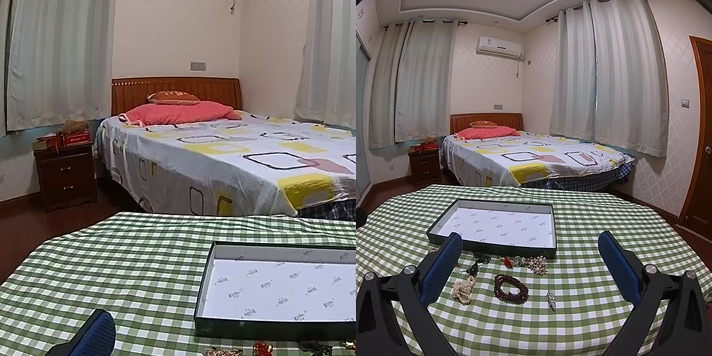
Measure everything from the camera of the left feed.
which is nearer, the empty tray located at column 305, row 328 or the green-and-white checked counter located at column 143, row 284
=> The empty tray.
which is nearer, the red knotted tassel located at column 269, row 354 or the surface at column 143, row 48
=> The red knotted tassel located at column 269, row 354.
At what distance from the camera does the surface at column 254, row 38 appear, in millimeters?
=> About 2813 millimeters.
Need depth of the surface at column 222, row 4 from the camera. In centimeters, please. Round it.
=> About 282 centimeters.
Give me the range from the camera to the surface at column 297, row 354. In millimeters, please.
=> About 309 millimeters.
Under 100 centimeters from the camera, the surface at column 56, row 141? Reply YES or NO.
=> NO.
